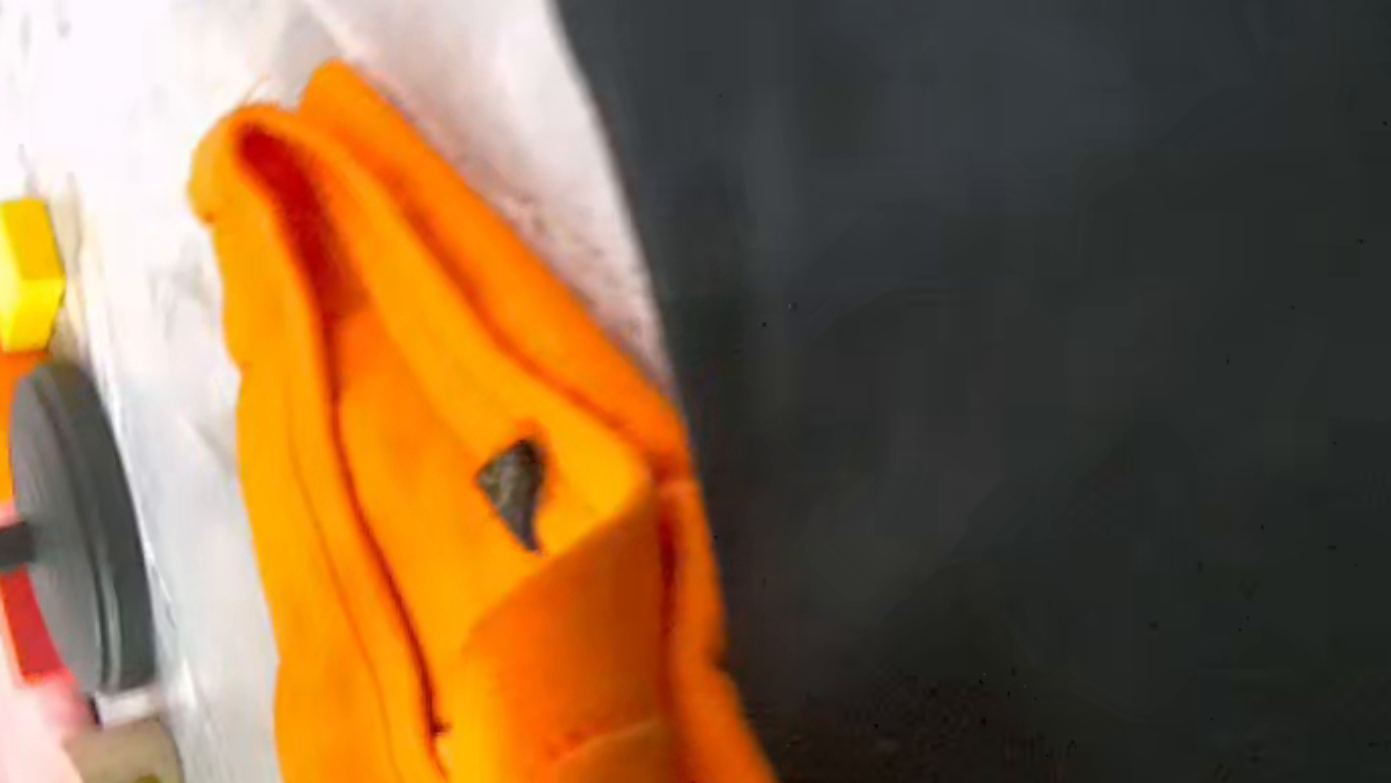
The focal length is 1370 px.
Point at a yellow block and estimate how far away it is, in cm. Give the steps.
Location: (15, 258)
Edges: (26, 197), (26, 351)
Size in the image = 351 - 197 = 154 px
Real size ≈ 5.2 cm
Depth = focal length * real size / size in the image = 1370 * 5.2 / 154 = 46.3 cm
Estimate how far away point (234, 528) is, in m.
0.351
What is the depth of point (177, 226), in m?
0.341
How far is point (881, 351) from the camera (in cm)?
10.9
